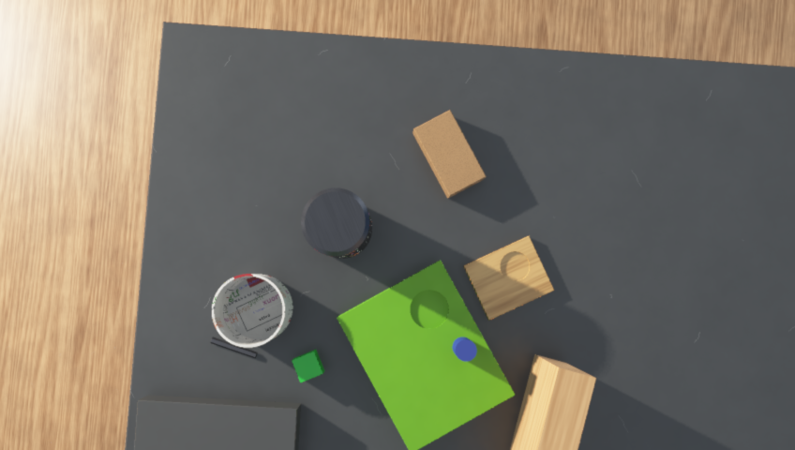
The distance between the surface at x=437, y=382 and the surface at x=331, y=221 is 8 inches.
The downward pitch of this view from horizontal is 87°.
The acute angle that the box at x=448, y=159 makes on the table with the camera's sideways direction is 62°.
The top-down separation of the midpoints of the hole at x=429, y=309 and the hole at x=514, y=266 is 4 inches.
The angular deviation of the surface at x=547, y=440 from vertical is 90°.
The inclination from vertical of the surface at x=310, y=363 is 90°.
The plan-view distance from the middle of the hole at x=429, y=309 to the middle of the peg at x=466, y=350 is 2 inches.
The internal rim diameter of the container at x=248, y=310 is 3 inches.
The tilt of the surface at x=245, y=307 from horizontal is 0°.
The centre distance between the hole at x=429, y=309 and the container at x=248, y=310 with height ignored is 7 inches.
